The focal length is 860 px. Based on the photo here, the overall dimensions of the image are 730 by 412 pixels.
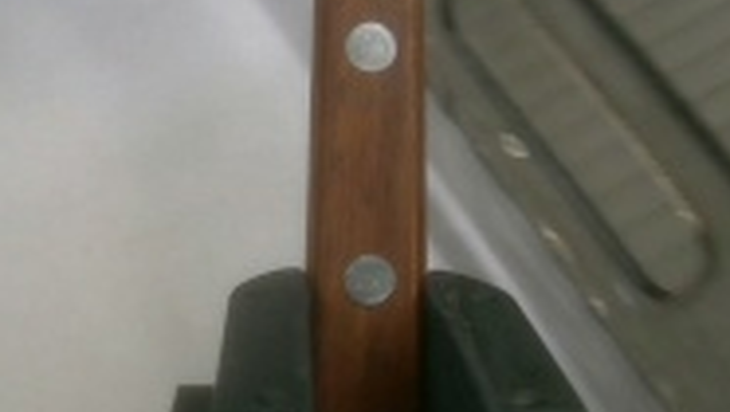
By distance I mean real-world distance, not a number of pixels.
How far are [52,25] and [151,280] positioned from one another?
0.09 m

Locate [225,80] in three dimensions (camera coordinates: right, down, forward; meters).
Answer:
(-0.039, -0.034, 0.237)

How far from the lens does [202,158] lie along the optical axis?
0.741ft

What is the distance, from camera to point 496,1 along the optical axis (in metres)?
0.18

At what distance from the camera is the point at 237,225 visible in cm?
21.7

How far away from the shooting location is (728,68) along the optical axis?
23.6 centimetres

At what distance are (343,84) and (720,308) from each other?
9.8cm

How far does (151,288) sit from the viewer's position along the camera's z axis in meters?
0.21

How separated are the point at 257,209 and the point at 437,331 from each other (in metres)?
0.14

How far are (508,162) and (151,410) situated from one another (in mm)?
103

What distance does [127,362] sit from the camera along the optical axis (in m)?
0.20

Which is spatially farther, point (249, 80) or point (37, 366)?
point (249, 80)

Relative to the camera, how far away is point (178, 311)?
0.21 m

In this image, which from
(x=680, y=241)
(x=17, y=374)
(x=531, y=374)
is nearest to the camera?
(x=531, y=374)

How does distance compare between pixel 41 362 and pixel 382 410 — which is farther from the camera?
pixel 41 362

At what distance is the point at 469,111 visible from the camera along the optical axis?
0.702 ft

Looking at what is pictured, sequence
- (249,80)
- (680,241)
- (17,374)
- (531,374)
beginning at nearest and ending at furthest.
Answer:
1. (531,374)
2. (680,241)
3. (17,374)
4. (249,80)

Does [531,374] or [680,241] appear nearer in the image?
[531,374]

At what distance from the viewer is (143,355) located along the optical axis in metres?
0.20

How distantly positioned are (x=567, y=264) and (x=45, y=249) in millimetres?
130

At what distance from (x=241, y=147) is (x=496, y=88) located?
70 mm

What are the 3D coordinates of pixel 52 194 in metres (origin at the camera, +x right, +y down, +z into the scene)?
(-0.083, -0.003, 0.221)

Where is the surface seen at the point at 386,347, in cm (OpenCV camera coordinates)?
(0.2, 1.4, 8.3)
